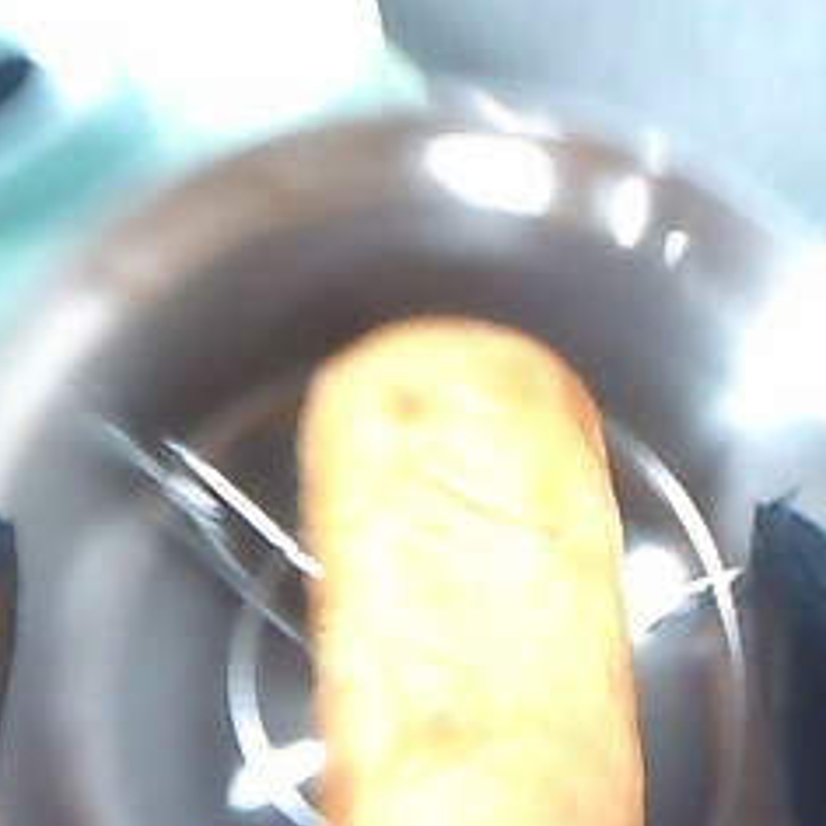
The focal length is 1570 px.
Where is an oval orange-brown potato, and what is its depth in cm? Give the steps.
Position in the image: (460, 642)
Edges: (312, 654), (630, 632)
Apparent size = sqrt((630 - 312)^2 + (654 - 632)^2) = 319 px
Real size: about 4.6 cm
Depth = focal length * real size / apparent size = 1570 * 4.6 / 319 = 22.6 cm
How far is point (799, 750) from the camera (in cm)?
10.8
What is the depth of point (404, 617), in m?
0.23
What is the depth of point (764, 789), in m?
0.24
